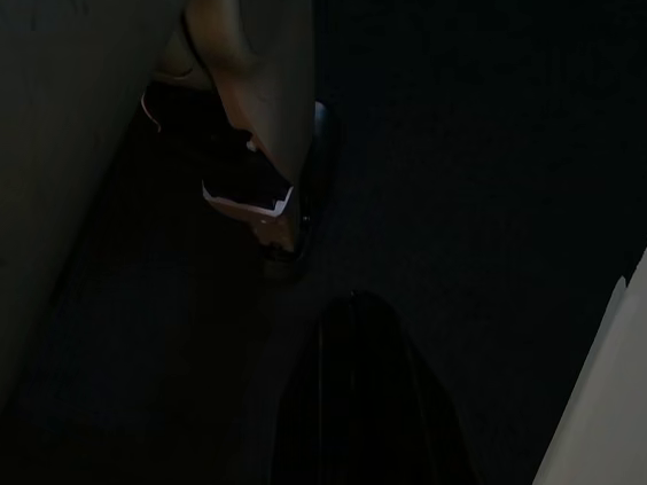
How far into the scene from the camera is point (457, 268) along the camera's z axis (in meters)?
0.55

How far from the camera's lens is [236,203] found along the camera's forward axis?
33.6cm

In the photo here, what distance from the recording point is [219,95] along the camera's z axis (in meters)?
0.20

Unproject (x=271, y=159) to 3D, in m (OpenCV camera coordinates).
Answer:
(-0.028, -0.044, 0.248)

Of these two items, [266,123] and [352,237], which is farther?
[352,237]

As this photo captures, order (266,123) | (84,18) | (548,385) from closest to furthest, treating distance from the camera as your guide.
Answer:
1. (84,18)
2. (266,123)
3. (548,385)

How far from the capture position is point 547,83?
0.54 metres

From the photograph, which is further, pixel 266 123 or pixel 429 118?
pixel 429 118

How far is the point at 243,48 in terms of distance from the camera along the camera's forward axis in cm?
16.8

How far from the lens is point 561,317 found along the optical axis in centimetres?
53.4

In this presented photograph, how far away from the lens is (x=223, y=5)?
150 mm

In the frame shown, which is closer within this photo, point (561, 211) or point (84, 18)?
point (84, 18)

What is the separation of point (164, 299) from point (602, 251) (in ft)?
1.70

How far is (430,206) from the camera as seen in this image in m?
0.55

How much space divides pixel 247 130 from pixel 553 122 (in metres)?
0.45

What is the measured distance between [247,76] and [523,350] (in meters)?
0.48

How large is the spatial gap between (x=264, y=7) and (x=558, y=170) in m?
0.47

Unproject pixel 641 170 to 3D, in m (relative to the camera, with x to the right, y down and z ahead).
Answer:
(0.361, -0.082, 0.531)

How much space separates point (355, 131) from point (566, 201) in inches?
10.12

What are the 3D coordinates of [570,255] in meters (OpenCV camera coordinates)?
(0.282, 0.014, 0.538)

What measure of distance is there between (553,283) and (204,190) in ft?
1.35

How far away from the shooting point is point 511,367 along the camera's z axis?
0.54 m

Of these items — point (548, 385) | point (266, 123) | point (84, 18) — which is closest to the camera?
point (84, 18)
